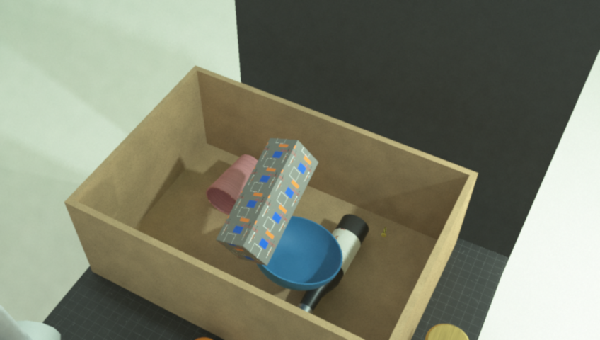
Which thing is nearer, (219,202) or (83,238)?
(83,238)

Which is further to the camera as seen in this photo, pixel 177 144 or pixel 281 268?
pixel 177 144

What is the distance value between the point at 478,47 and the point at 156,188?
70.0 cm

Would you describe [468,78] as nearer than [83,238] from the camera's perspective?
No

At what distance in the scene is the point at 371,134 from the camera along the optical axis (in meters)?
1.287

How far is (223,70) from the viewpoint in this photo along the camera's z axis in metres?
2.656

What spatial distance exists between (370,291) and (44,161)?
1.457 m

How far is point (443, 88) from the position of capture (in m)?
1.425

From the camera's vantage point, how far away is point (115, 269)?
127.7 centimetres

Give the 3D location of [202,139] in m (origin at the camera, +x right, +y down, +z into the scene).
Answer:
(-0.217, -0.068, 1.534)

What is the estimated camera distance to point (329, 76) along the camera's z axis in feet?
5.106

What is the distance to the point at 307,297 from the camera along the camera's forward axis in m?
1.259

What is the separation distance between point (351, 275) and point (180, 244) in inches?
13.66

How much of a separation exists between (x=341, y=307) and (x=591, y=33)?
0.658 m

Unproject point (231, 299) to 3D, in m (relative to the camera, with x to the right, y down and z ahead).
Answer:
(-0.111, 0.210, 1.121)

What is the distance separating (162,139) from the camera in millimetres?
1377

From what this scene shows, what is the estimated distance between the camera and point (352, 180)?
139.9 centimetres
